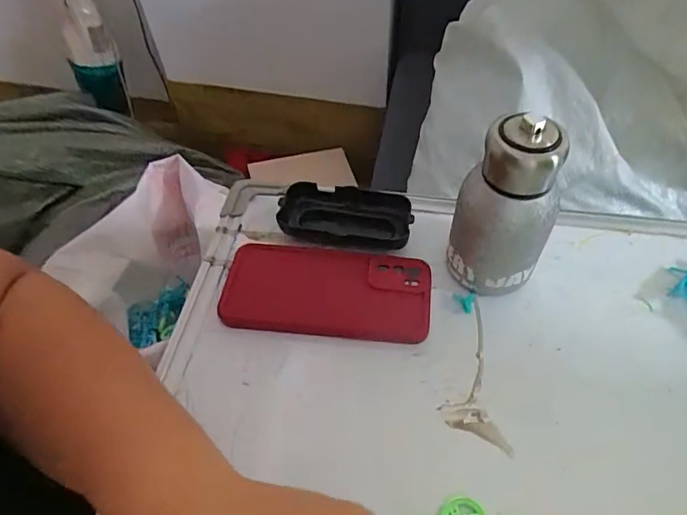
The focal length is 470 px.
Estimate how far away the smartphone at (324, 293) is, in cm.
37.2
